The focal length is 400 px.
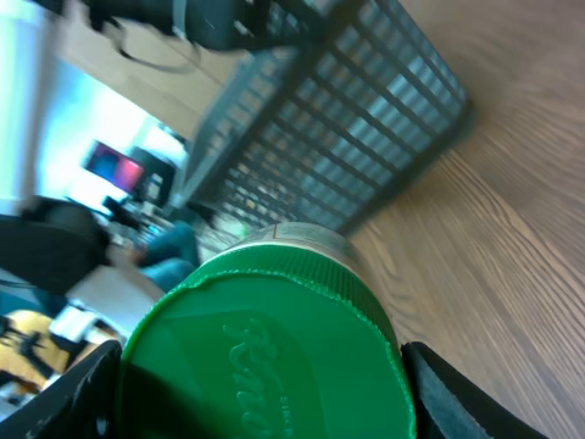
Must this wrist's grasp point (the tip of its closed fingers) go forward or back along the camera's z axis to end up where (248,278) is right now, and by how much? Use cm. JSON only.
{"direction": "back", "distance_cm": 1.8}

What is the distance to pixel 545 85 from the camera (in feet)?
1.660

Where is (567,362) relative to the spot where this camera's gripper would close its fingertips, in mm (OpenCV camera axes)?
(237, 87, 248)

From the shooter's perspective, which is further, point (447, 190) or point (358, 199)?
point (358, 199)

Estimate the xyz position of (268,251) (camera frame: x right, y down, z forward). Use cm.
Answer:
(-0.6, 0.7, 9.1)

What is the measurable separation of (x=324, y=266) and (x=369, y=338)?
0.062 feet

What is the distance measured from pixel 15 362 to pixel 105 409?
1486 mm

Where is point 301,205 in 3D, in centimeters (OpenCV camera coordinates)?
(1.3, -2.2, 61.1)

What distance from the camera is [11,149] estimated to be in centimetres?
33.5

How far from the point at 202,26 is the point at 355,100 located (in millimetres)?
241

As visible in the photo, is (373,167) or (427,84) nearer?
(427,84)

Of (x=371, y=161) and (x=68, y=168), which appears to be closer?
(x=371, y=161)

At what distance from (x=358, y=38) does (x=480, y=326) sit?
1.121 ft

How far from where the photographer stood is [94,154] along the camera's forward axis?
3.167 metres

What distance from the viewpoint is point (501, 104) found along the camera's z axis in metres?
0.548

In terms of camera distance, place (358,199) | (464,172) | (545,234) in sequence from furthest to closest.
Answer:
1. (358,199)
2. (464,172)
3. (545,234)

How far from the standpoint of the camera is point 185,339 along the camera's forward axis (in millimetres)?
81

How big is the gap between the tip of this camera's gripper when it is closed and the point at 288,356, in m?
0.016

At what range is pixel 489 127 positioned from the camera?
1.793ft

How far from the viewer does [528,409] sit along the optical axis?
1.145 ft

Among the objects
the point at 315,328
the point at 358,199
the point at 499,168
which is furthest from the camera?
the point at 358,199

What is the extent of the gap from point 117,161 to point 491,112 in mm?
3220

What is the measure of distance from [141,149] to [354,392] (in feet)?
11.188

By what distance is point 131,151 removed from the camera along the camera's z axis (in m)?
3.234

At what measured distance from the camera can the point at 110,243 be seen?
417mm

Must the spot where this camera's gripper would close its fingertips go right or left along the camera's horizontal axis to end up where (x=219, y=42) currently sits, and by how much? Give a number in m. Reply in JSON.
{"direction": "left", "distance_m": 0.055}

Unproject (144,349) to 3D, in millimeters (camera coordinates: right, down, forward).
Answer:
(-32, 28, 83)
